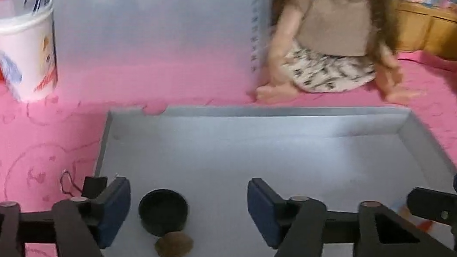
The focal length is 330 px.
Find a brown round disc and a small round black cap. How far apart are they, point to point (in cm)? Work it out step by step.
Brown round disc: pixel (174, 245), depth ≈ 18.7 cm
Small round black cap: pixel (163, 214), depth ≈ 20.7 cm
Gap in the image plane ≈ 1.6 cm
Depth gap = 20.7 - 18.7 = 2.0 cm
Total distance = √(gap in the image plane² + depth gap²) = √(1.6² + 2.0²) = 2.6 cm
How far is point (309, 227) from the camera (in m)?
0.081
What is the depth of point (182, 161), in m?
0.256
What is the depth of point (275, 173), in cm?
25.1
